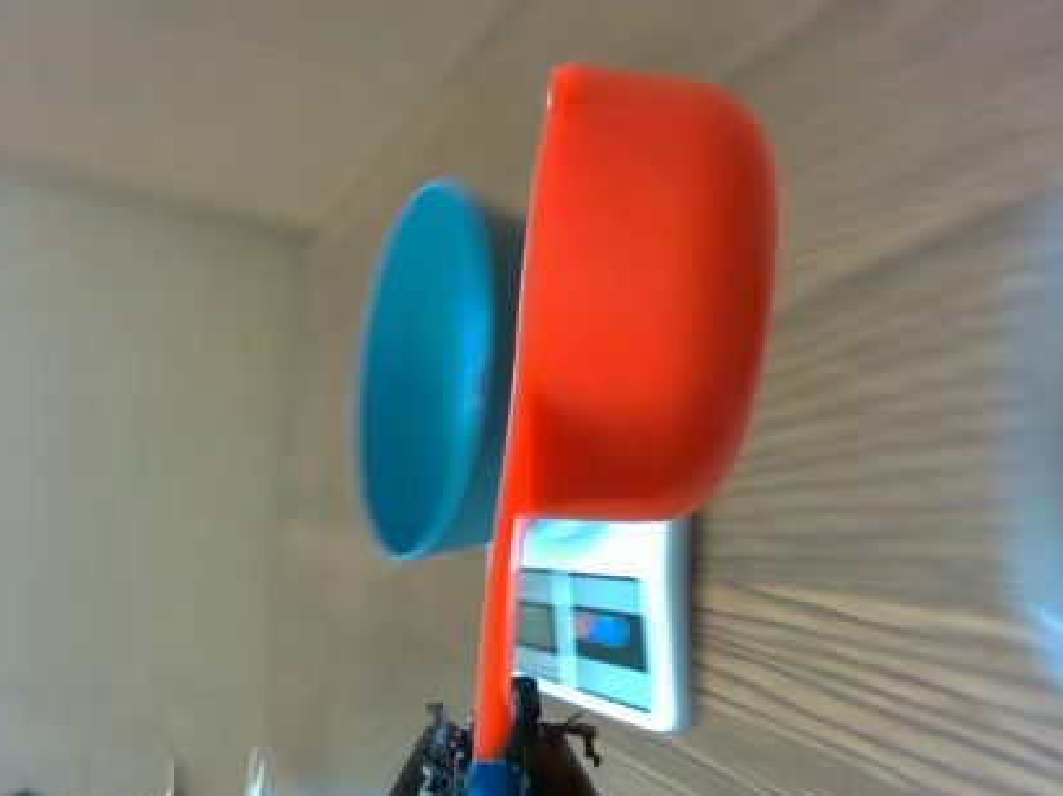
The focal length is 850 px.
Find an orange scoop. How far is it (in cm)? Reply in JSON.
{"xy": [649, 221], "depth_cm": 9.3}
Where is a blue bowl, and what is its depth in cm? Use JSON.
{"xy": [436, 353], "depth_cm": 45.4}
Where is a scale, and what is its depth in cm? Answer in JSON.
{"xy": [605, 569], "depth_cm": 37.1}
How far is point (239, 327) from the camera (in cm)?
109.9
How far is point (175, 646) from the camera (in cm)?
106.3
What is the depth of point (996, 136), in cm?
24.7
